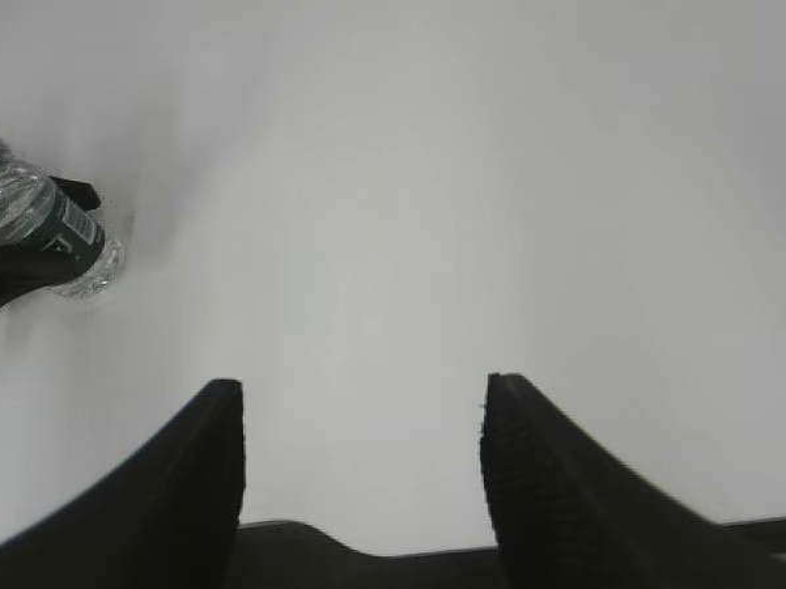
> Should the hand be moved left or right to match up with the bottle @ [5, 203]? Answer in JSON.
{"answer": "left"}
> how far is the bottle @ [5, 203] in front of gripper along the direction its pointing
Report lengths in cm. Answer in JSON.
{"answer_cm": 27}
